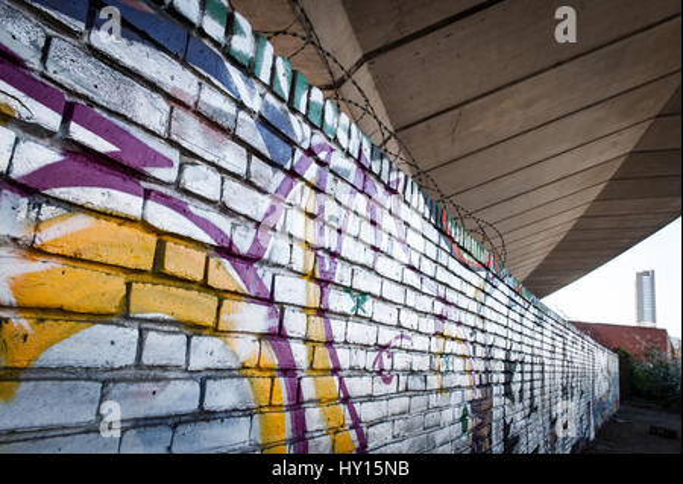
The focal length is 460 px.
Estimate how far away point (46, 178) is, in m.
0.552
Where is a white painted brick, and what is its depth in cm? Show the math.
Position in the image: (107, 85)
Opposite edges: (49, 52), (167, 122)
Span in pixels = sqrt((167 - 49)^2 + (122 - 52)^2) = 137 px
True span: about 17.0 cm
Depth = focal length * true span / span in pixels = 460 * 17.0 / 137 = 57.1 cm
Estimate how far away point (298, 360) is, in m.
0.652
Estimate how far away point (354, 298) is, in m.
0.705
